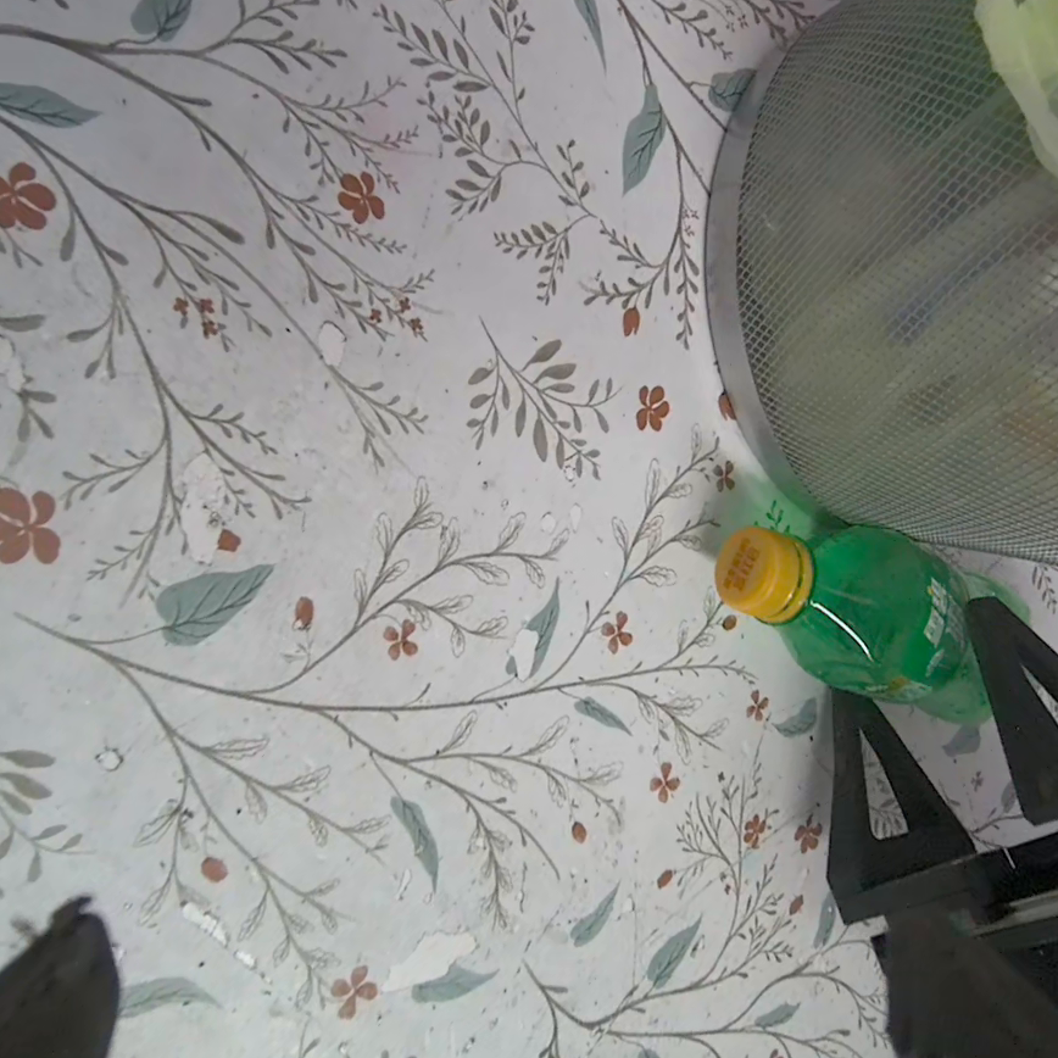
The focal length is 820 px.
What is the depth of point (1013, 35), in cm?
18.1
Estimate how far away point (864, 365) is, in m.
0.265
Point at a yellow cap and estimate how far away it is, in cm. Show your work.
Position in the image: (764, 573)
Opposite edges: (718, 556), (810, 593)
Span in the image = sqrt((810 - 718)^2 + (593 - 556)^2) = 99 px
Physical span ≈ 3.3 cm
Distance from the camera = focal length * physical span / span in the image = 820 * 3.3 / 99 = 27.3 cm
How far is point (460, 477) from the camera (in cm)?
26.4
